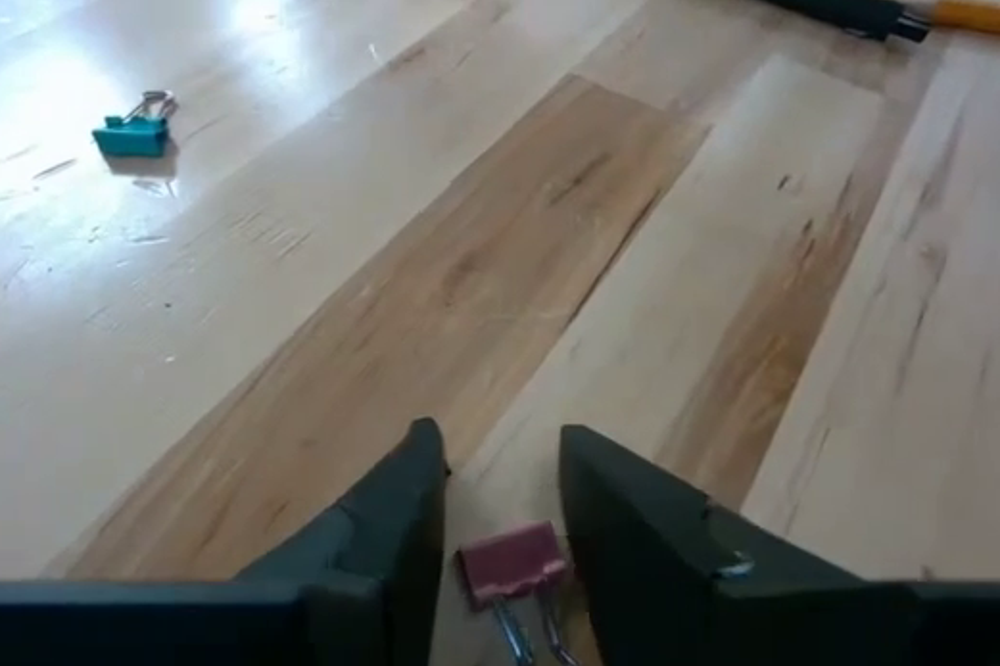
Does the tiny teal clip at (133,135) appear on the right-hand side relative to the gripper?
no

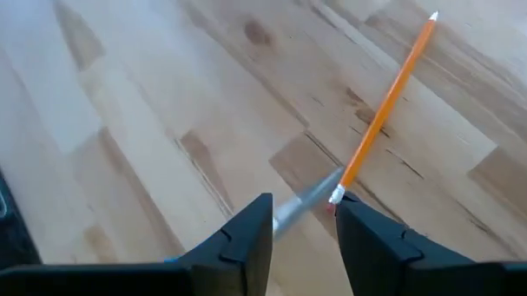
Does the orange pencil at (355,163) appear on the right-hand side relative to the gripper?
yes

